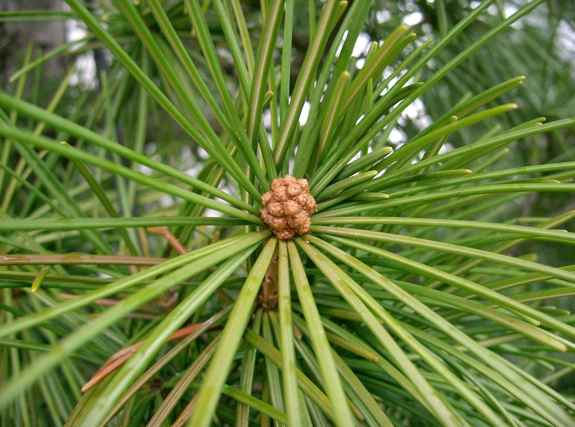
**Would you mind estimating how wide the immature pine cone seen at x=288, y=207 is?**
1.4 cm.

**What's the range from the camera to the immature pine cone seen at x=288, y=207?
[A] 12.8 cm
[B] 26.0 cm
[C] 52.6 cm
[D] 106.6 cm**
A

